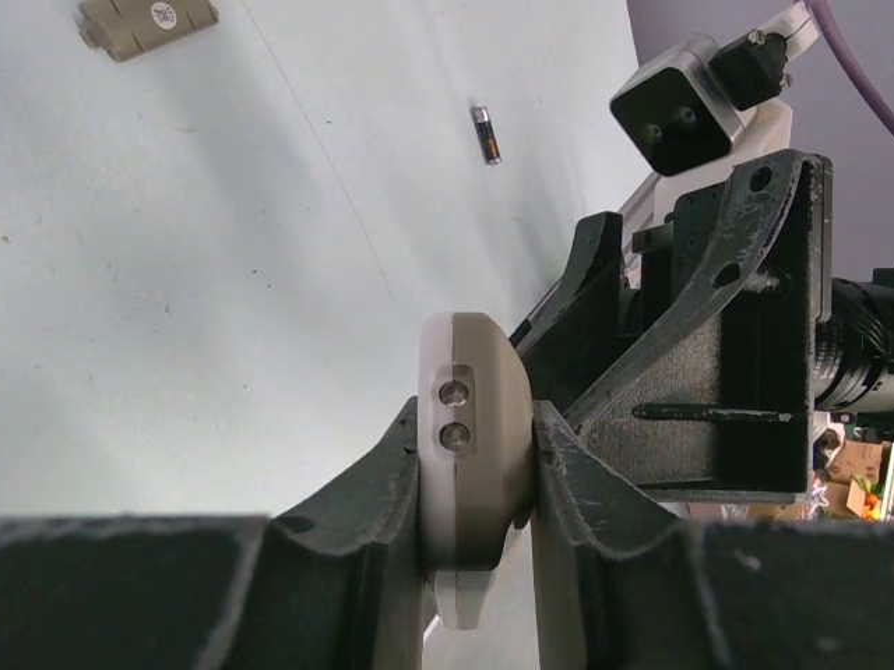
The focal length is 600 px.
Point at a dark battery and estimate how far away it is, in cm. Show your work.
Location: (482, 122)
Endpoints: (477, 106), (494, 164)
Apparent span = √((494 - 477)² + (164 - 106)²) = 60 px
Actual span ≈ 4.3 cm
Depth = focal length × actual span / apparent span = 600 × 4.3 / 60 = 43.0 cm
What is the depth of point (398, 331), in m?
0.405
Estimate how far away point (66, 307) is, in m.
0.251
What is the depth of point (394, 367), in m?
0.405
